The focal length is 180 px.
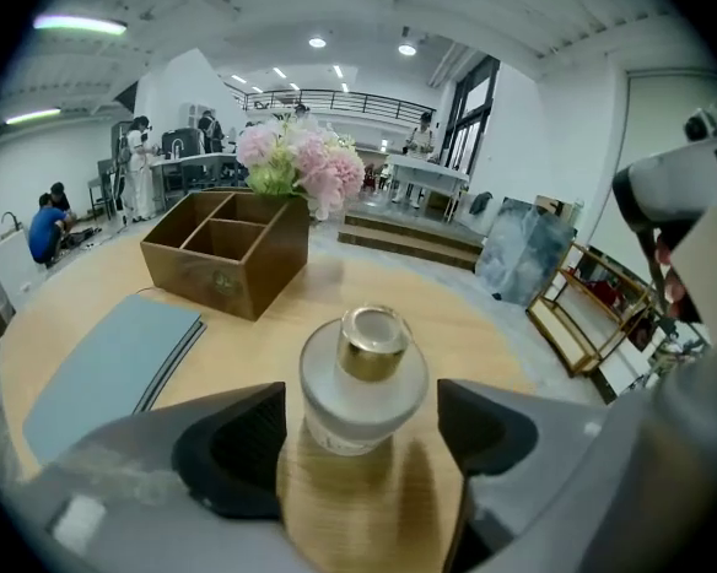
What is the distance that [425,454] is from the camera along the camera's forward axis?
0.329 feet

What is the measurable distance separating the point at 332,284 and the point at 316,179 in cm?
14.2

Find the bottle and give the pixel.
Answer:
[361, 382]

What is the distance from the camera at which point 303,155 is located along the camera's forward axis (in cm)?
14.3

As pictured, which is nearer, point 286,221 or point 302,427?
point 302,427

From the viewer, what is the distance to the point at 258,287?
17.0 cm

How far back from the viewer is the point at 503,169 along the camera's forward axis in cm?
183.0

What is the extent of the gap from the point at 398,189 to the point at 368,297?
313.2cm

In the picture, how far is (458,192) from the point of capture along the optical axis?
238.5cm

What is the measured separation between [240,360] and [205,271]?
0.090 meters

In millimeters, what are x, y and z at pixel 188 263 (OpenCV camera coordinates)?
(-169, -24, 146)

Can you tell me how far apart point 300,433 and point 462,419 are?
0.103 meters

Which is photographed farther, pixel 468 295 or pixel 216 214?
pixel 468 295

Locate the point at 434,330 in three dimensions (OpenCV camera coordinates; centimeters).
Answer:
(9.4, 5.5, 21.7)

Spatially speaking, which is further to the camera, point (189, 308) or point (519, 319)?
point (519, 319)

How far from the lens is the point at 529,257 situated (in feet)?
3.485

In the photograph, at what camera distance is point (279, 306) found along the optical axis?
207mm

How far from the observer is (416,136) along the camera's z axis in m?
2.331
